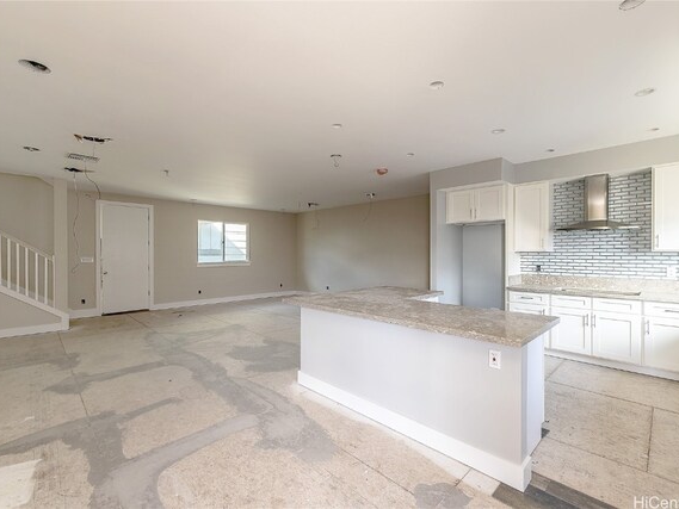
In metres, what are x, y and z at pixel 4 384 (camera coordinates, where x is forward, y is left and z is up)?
(3.41, 3.42, -1.33)

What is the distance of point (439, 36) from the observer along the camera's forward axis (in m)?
1.85

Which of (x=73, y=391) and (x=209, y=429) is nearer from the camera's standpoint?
(x=209, y=429)

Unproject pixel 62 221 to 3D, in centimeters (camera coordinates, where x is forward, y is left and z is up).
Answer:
(572, 476, 58)

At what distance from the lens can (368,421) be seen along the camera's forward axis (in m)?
2.59

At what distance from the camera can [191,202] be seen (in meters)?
8.02

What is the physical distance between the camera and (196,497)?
182cm

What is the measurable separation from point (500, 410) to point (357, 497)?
3.20 feet

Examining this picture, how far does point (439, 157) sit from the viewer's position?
166 inches

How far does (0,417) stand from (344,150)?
4083 millimetres

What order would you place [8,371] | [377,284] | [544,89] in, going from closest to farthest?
[544,89], [8,371], [377,284]

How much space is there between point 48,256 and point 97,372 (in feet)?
10.4

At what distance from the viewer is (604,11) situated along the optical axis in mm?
1623

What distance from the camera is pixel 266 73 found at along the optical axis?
2272 millimetres

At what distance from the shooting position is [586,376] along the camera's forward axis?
134 inches

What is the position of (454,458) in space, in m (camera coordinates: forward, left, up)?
(2.10, -0.76, -1.35)

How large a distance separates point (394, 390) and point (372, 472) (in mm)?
621

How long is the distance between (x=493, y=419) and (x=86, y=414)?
3228mm

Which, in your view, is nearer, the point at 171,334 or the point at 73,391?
the point at 73,391

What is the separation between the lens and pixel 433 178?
4.87 metres

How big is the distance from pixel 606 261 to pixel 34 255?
349 inches

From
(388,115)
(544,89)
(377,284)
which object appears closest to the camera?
(544,89)

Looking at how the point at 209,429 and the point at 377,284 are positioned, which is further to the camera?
the point at 377,284
